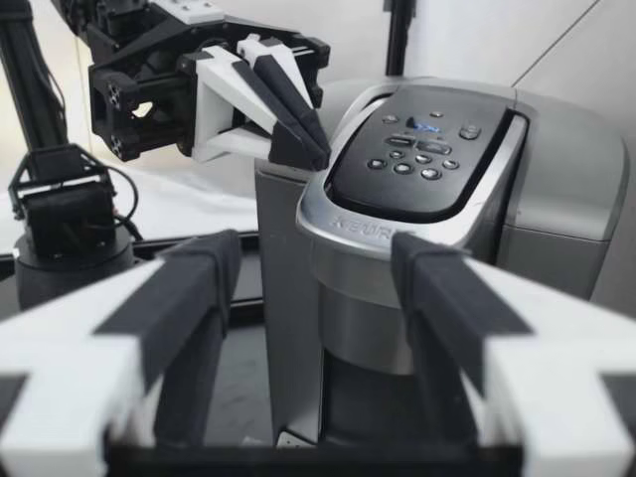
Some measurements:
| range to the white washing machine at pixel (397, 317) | Not in view. |
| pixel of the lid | (427, 148) |
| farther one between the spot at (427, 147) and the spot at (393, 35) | The spot at (393, 35). |
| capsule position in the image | No capsule in this image. |
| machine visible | Yes. |
